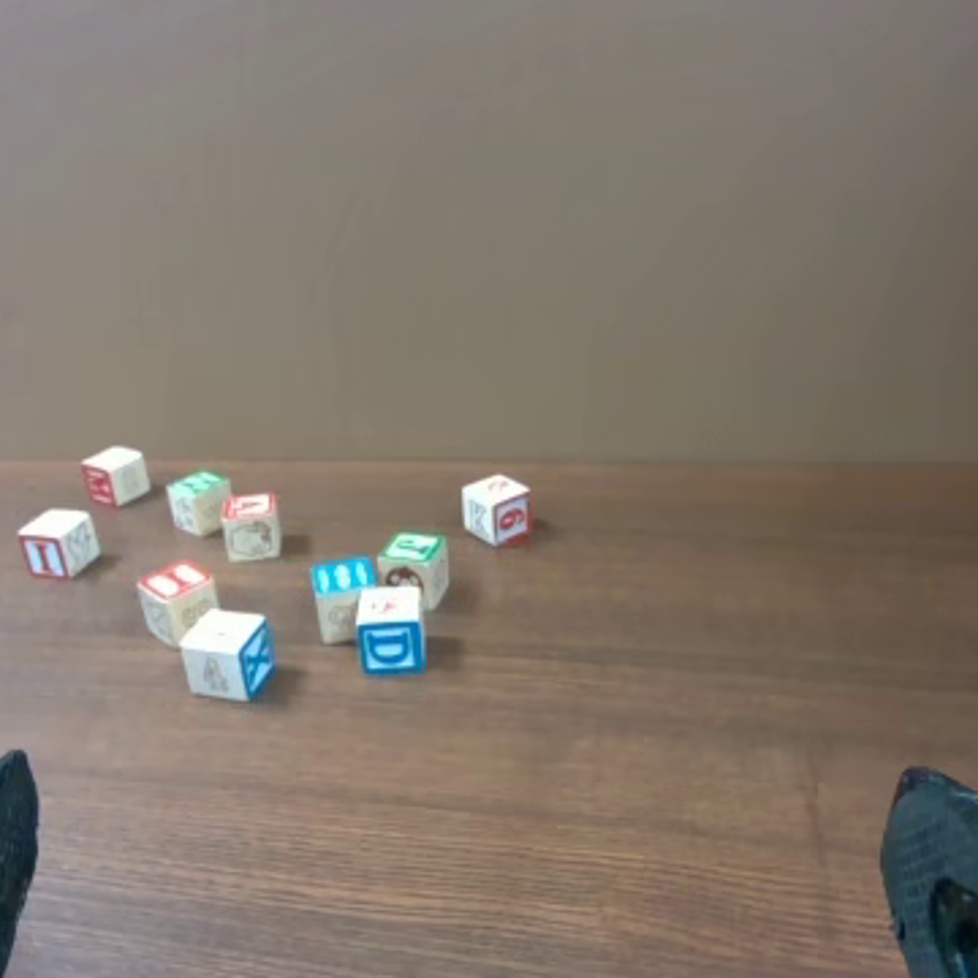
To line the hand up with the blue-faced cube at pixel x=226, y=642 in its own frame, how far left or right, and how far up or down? 0.108 metres left, then 0.159 metres down
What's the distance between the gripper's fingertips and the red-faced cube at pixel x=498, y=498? 0.419 metres
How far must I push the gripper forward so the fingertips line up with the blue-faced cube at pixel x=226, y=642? 0.261 metres
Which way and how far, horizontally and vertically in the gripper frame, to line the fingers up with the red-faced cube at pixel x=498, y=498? 0.018 metres right, then 0.148 metres down
